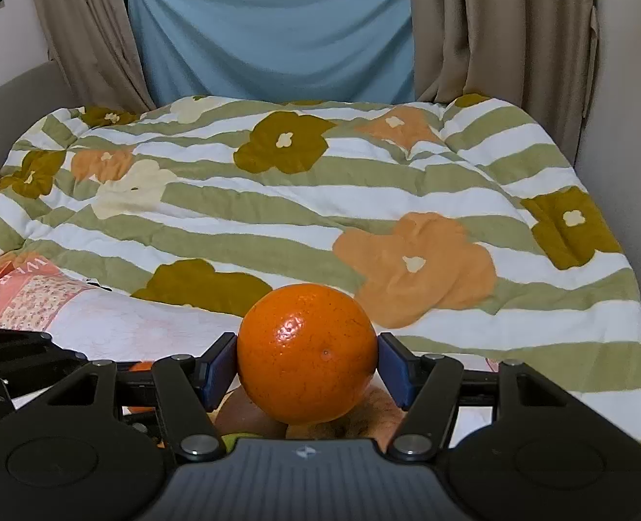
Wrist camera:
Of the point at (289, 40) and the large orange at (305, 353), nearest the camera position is the large orange at (305, 353).
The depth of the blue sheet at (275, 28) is 117.2 centimeters.
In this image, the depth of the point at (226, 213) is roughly 74.1 centimeters.
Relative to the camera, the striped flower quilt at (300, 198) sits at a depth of 74.5 centimeters.
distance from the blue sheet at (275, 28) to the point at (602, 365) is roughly 142.0 centimeters
